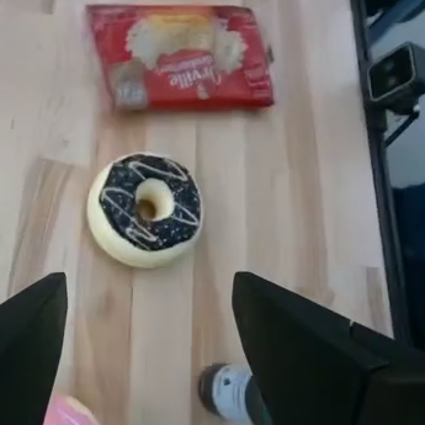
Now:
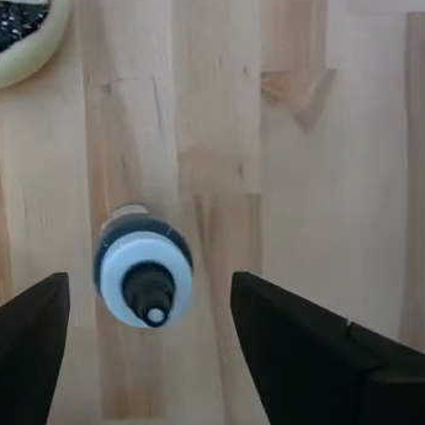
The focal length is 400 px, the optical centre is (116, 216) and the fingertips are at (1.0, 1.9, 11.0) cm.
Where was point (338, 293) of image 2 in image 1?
out of view
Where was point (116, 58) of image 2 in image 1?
[214, 267]
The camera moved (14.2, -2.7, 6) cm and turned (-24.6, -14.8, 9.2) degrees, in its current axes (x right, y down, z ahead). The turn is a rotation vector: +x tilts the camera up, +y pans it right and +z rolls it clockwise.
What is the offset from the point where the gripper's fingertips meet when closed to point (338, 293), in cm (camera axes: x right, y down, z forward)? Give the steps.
In image 1: out of view, so can't triangulate
Depth by eye ≈ 21.3 cm
Right of the camera = (x - centre x) * depth / focal length = (338 - 116) * 21.3 / 400 = 11.8 cm
Down from the camera = (y - centre y) * depth / focal length = (293 - 216) * 21.3 / 400 = 4.1 cm
Offset = (right, down, depth) - fingertips = (11.8, 4.1, 21.3) - (1.0, 1.9, 11.0) = (10.8, 2.2, 10.3) cm
Between the fingers? no
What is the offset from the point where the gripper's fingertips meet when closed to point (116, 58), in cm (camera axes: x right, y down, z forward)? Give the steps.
In image 1: (214, 267)
Lens distortion: small
With the camera's turn undone = (214, 267) rotated by (24.6, 14.8, -9.2) degrees = (337, 58)
Shift in x = 337 - 116 = 221 px
Pixels from centre = 337 - 116 = 221 px
Depth = (focal length * move right - pixels from centre * move ahead) / shift = (400 * 14.2 - 221 * 6) / 221 = (5680 - 1326) / 221 = 4354 / 221 = 19.7 cm
Right of the camera = (x - centre x) * depth / focal length = (116 - 116) * 19.7 / 400 = 0.0 cm
Down from the camera = (y - centre y) * depth / focal length = (58 - 216) * 19.7 / 400 = -7.8 cm
Offset = (right, down, depth) - fingertips = (0.0, -7.8, 19.7) - (1.0, 1.9, 11.0) = (-1.0, -9.7, 8.7) cm
Between the fingers? no
